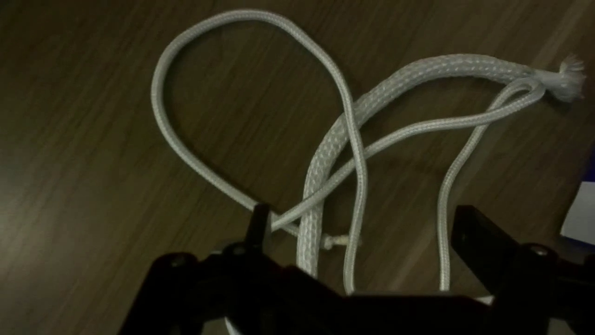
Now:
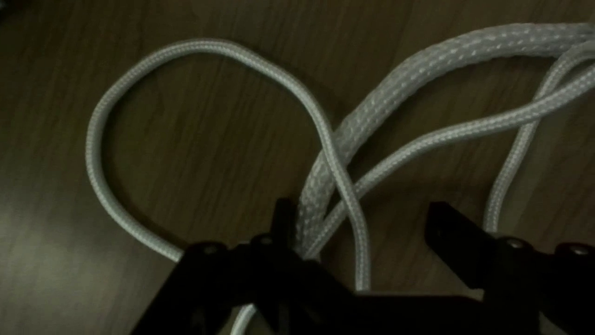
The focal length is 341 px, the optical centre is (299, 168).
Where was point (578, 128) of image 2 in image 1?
[510, 136]
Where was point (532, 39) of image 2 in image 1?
[494, 68]
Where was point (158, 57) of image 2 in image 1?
[228, 16]
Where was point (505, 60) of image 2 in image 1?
[474, 79]
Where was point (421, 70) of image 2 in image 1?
[420, 72]
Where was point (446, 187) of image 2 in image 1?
[419, 161]
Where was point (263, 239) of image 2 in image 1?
on the gripper
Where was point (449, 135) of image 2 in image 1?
[430, 122]
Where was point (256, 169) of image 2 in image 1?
[286, 121]
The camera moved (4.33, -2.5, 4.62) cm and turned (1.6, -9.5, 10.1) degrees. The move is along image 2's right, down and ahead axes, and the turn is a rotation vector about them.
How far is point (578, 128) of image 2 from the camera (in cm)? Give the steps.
Match in image 1: (510, 136)
Lens distortion: small
Without the rotation = (510, 136) rotated by (-1.6, 9.5, -10.1) degrees = (587, 96)
Shift in y = 96 - 128 = -32 px
Pixels from centre = 96 - 168 = -72 px
Depth = (focal length * move down - pixels from centre * move ahead) / shift = (341 * (-2.5) - (-72) * 4.62) / (-32) = (-852.5 - (-332.64)) / (-32) = -519.86 / (-32) = 16.2 cm
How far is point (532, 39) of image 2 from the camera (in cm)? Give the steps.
Match in image 1: (494, 68)
Lens distortion: small
Without the rotation = (494, 68) rotated by (-1.6, 9.5, -10.1) degrees = (552, 26)
Shift in x = 552 - 532 = 20 px
Pixels from centre = 552 - 299 = 253 px
Depth = (focal length * move right - pixels from centre * move ahead) / shift = (341 * 4.33 - 253 * 4.62) / 20 = (1476.53 - 1168.86) / 20 = 307.67 / 20 = 15.4 cm
